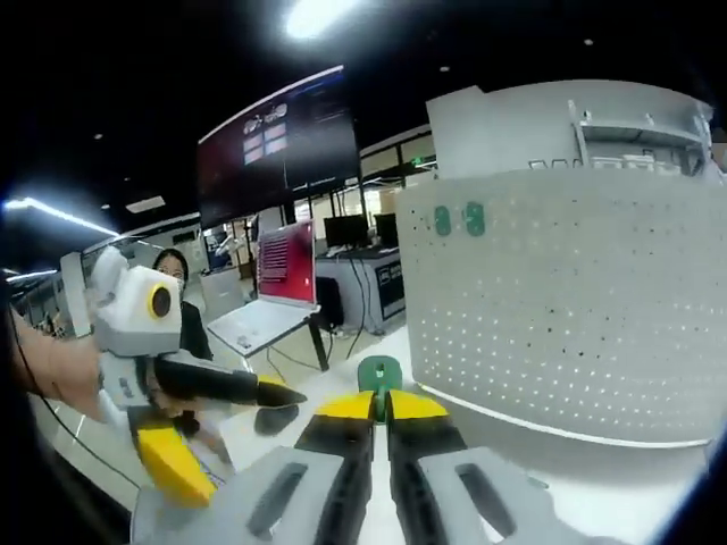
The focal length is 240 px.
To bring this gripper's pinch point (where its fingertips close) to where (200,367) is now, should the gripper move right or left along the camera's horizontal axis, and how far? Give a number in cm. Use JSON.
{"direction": "left", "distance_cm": 15.7}

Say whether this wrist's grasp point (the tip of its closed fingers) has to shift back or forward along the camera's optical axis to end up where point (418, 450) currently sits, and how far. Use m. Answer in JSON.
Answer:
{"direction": "back", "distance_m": 0.069}

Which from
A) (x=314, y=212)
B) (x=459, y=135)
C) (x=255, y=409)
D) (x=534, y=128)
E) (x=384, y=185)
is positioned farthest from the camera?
(x=314, y=212)

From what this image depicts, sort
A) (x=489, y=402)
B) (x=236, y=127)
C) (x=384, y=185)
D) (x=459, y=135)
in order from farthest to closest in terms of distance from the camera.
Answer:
(x=384, y=185) > (x=459, y=135) > (x=236, y=127) > (x=489, y=402)

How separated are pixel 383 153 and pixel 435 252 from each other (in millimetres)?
4271

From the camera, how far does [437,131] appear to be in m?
2.489

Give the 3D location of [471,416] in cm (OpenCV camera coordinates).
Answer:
(16.1, 23.5, 34.1)

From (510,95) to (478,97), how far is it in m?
0.393

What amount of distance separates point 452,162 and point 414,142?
1329mm

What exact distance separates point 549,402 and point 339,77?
2.633 feet

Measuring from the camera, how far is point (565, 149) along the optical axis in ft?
5.397

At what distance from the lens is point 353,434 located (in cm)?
6.7

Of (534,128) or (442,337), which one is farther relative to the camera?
(534,128)

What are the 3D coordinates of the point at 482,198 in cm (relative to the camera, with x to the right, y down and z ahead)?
(13.0, -10.1, 26.8)

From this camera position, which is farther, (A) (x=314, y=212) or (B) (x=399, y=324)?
(A) (x=314, y=212)

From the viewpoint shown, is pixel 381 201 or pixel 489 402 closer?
pixel 489 402

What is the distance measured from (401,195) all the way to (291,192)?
338mm

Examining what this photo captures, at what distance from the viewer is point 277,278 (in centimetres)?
73.8

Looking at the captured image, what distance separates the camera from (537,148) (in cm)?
186.7

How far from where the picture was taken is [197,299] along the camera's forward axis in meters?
3.932

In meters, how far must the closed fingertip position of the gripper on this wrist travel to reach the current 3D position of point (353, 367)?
0.458

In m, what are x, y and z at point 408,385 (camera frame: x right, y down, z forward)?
(0.063, 0.220, 0.460)

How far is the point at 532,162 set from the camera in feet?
6.478

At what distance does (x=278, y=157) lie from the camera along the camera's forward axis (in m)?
0.538

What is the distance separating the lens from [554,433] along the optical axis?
0.240m

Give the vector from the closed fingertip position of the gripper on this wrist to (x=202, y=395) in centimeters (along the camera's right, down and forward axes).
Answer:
(-15.5, 4.1, 1.3)

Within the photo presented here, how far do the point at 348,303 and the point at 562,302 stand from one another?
7.929 ft
